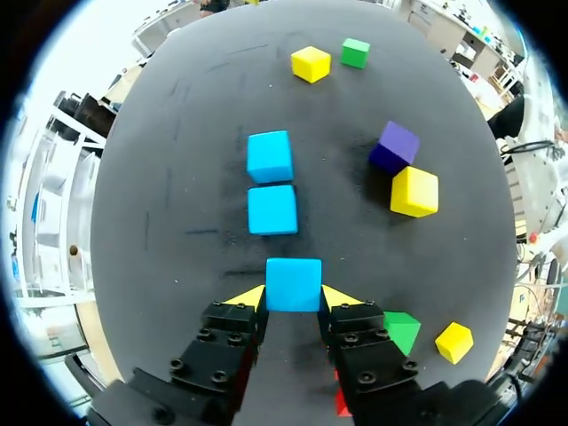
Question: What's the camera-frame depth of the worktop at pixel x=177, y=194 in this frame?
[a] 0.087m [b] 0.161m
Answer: b

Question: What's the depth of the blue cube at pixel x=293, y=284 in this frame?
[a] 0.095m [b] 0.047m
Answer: a

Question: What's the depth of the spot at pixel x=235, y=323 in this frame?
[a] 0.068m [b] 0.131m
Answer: a

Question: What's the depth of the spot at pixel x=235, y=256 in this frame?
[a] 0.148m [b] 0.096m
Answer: a

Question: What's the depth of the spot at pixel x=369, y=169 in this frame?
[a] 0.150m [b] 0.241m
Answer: a

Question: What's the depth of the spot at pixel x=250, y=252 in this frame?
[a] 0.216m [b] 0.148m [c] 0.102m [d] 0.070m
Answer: b

